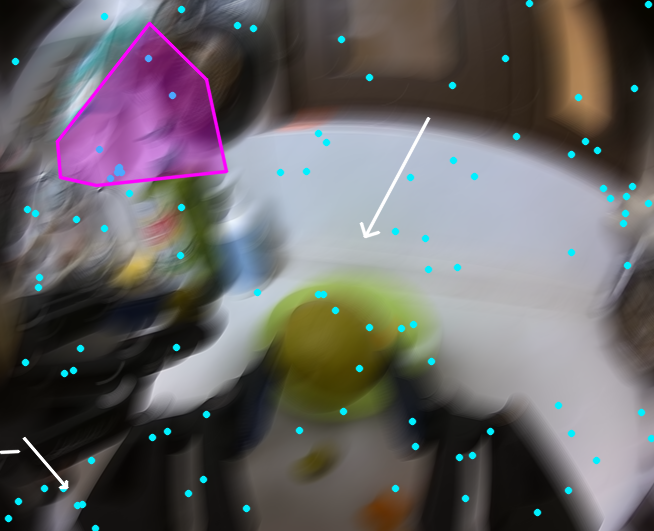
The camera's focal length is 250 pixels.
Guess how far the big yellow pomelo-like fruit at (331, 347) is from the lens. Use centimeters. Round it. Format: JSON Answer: {"value_cm": 9}
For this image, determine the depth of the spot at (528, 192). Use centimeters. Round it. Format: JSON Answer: {"value_cm": 27}
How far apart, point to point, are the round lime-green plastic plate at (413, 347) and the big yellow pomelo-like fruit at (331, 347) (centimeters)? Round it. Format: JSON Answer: {"value_cm": 23}
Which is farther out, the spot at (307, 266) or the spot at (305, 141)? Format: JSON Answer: {"value": "spot at (307, 266)"}
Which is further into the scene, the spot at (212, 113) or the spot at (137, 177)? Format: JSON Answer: {"value": "spot at (137, 177)"}
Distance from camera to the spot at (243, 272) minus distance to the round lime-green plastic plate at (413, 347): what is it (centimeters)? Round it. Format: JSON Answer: {"value_cm": 9}
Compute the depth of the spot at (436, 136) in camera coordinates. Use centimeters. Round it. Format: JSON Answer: {"value_cm": 27}
